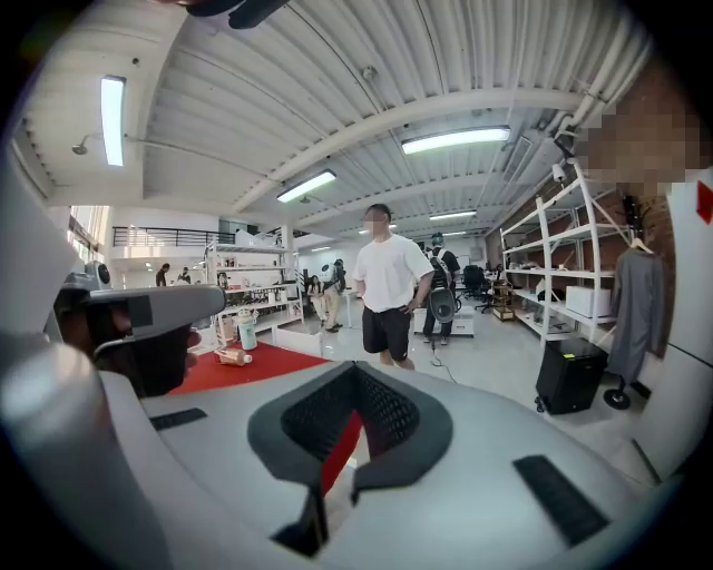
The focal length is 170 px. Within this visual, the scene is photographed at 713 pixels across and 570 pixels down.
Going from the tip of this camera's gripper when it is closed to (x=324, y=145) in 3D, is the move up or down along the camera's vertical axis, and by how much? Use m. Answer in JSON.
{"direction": "up", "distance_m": 1.760}

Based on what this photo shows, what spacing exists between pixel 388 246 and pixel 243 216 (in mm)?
3795

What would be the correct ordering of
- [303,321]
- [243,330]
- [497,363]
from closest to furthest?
1. [243,330]
2. [497,363]
3. [303,321]

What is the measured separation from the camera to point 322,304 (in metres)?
4.42

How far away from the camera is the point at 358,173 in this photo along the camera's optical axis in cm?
265.0

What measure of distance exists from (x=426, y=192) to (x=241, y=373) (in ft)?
12.61

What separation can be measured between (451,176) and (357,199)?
2119 millimetres

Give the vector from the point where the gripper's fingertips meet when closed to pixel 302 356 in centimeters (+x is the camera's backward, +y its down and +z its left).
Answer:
(-57.7, 27.7, 23.6)

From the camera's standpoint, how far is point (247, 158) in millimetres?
1804

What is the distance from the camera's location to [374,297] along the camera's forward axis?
1235 millimetres

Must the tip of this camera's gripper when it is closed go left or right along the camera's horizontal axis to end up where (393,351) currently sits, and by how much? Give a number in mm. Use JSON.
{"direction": "right", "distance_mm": 267}

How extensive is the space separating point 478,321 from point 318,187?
165.23 inches

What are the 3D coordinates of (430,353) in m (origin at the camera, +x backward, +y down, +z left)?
(-2.053, 0.964, -0.979)

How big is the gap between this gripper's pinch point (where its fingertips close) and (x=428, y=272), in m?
1.14

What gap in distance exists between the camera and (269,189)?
2.47 metres

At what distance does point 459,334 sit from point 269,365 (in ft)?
9.32

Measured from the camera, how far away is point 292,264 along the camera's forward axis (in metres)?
4.28

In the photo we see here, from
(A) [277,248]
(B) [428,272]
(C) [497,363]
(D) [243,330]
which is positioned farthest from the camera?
(A) [277,248]

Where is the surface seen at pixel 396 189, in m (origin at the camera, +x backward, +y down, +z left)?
(-3.279, -1.973, -0.819)

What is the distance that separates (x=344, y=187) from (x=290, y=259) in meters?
2.33

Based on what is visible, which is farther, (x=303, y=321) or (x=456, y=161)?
(x=303, y=321)

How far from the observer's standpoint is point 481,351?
183.4 cm

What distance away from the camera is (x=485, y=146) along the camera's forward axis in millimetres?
1690

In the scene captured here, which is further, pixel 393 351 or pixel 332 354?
pixel 332 354

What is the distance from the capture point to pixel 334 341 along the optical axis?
2.83 metres

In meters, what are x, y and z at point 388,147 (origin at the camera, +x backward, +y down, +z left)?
(-1.990, -1.914, -0.434)
